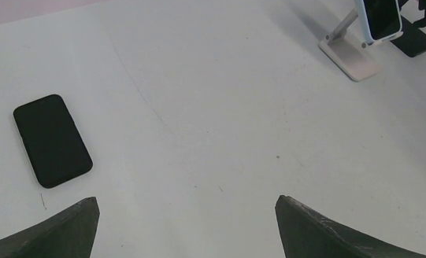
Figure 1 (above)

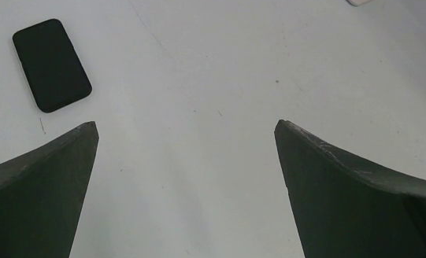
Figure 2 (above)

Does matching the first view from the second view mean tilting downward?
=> No.
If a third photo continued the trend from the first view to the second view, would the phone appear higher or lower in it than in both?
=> Higher.
